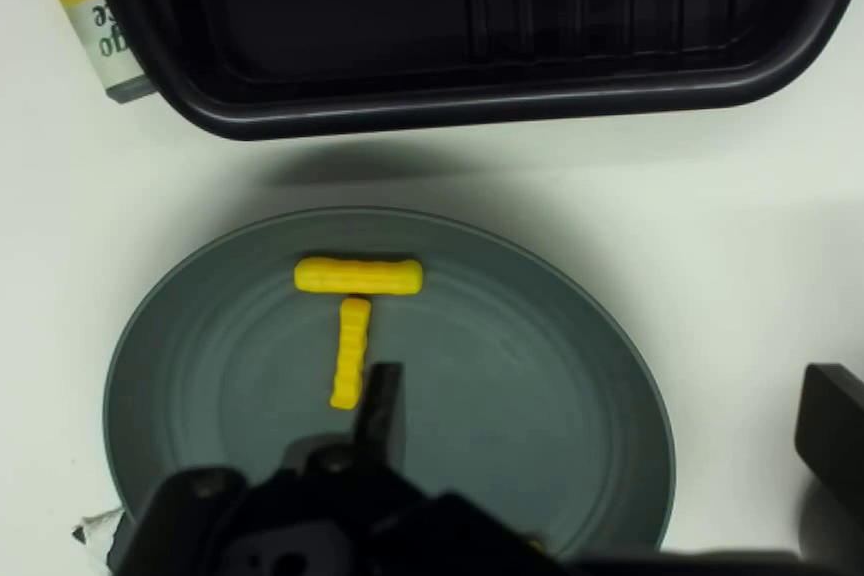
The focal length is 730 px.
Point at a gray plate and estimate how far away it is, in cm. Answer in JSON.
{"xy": [536, 415], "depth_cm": 33.7}
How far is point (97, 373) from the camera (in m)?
0.36
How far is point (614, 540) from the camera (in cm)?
34.5
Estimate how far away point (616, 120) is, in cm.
28.4
